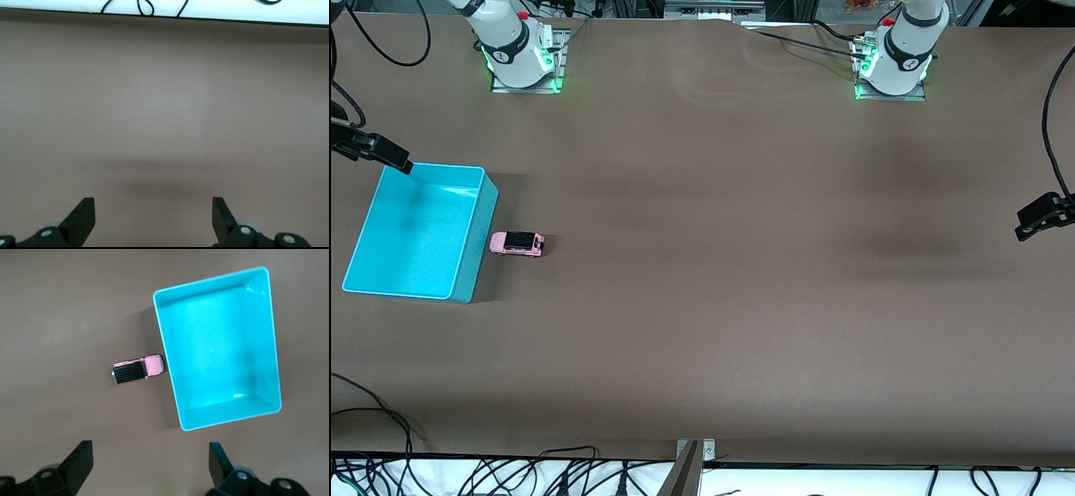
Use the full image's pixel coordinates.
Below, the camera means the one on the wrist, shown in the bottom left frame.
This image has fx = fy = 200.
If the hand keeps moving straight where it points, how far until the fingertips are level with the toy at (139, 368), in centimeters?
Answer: 34.6
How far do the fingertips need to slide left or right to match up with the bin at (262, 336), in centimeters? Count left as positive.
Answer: -23.7
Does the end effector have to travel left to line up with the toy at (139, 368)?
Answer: yes
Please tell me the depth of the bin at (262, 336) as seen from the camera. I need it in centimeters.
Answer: 45.6
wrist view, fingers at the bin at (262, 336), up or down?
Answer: up
